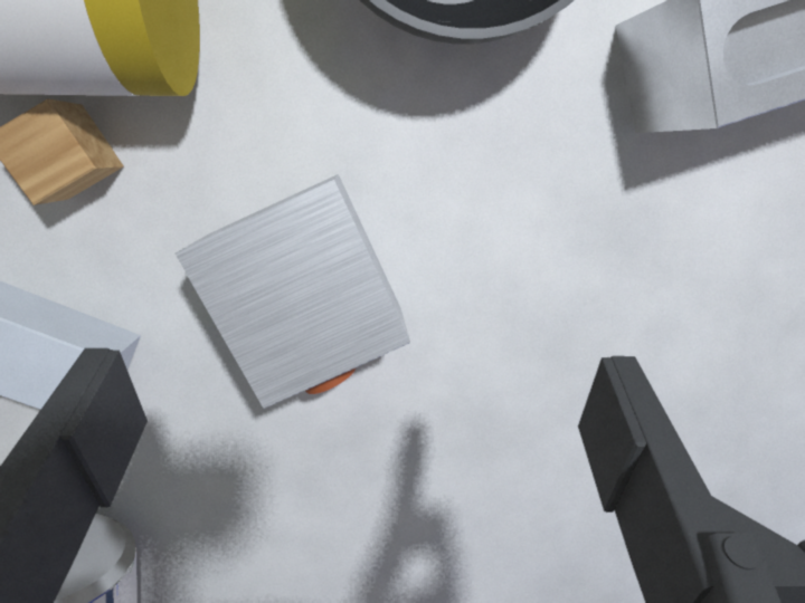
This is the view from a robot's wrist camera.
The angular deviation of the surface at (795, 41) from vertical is 90 degrees.
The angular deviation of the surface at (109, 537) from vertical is 0 degrees.
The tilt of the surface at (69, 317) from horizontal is 90 degrees.
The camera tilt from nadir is 16 degrees.
